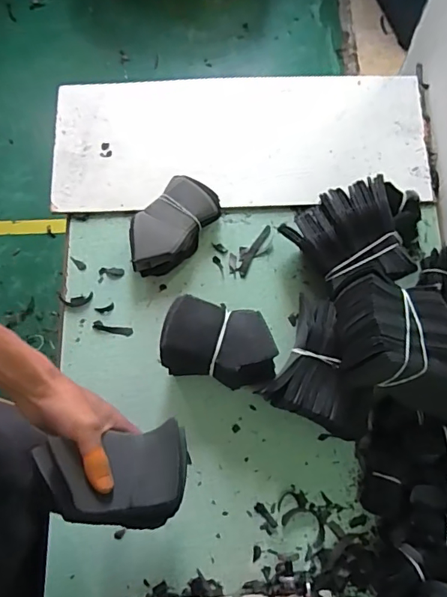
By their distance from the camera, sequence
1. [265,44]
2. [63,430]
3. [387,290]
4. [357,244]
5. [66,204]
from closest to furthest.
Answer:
[63,430]
[387,290]
[357,244]
[66,204]
[265,44]

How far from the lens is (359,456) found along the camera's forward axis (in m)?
0.582

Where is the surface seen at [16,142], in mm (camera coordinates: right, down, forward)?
(-658, -489, 1558)

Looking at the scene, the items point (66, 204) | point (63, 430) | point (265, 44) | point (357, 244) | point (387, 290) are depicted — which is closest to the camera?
point (63, 430)

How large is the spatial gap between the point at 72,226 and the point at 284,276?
309 mm

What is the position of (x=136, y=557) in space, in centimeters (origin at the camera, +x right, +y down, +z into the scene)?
(-10.4, 31.1, 54.3)

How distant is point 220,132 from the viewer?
28.56 inches

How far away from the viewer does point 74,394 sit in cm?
45.0

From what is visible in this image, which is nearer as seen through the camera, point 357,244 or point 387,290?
point 387,290

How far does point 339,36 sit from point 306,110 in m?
1.119

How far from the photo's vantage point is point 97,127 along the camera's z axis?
2.418 ft

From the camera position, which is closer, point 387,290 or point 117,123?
point 387,290

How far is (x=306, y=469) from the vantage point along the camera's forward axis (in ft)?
1.903

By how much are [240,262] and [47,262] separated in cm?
96.4

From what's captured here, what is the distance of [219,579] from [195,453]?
0.148m

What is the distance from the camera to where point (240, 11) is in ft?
5.584

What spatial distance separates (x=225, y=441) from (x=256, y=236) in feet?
0.942

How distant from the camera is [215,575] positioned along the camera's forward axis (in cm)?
53.4

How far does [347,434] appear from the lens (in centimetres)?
55.4

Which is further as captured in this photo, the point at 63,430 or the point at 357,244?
the point at 357,244

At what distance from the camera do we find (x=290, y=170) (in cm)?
71.2

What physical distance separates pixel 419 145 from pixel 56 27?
141.2 centimetres

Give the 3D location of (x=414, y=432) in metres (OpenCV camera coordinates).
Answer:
(0.228, 0.160, 0.554)
